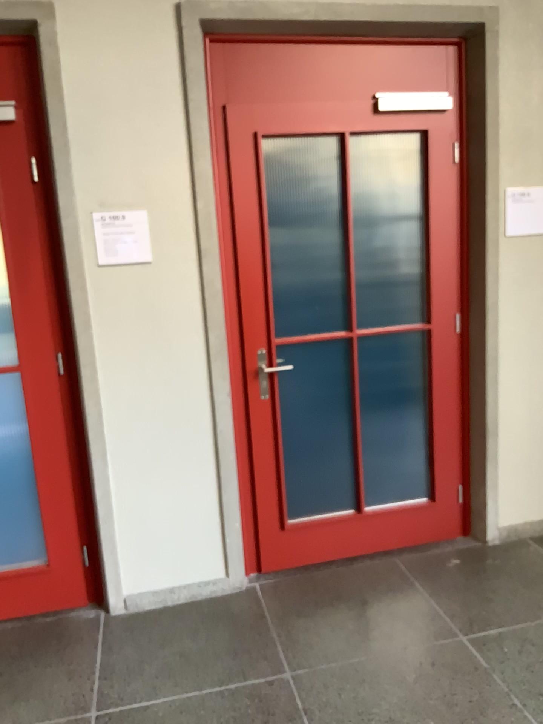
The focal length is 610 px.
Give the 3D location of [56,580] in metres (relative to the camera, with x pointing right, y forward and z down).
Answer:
(-0.95, 2.69, 0.97)

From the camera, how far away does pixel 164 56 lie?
7.82ft

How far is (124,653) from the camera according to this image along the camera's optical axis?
2.38m

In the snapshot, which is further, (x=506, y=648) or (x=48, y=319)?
(x=48, y=319)

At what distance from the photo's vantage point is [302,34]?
2.52 metres

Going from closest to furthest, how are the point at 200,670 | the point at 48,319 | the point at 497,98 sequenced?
the point at 200,670, the point at 48,319, the point at 497,98

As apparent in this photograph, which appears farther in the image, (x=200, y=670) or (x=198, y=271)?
(x=198, y=271)

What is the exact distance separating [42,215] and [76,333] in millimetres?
498

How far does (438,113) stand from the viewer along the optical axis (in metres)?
2.71

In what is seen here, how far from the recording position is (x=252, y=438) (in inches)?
110

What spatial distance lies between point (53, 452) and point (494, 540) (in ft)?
7.08

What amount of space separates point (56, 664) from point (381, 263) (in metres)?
2.25

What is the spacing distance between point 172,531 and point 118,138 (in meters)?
1.66

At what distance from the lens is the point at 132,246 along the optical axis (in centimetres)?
247

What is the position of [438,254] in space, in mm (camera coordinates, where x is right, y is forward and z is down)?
(786, 2896, -500)

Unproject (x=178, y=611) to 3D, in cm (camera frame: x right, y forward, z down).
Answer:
(-41, 264, 109)

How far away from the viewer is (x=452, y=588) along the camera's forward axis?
267cm

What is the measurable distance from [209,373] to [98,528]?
0.82 metres

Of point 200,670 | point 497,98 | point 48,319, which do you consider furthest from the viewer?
point 497,98

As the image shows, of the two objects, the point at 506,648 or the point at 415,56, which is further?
the point at 415,56

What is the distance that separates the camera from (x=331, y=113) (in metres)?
2.63

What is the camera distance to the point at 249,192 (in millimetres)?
2594

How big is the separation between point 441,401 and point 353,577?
3.03ft
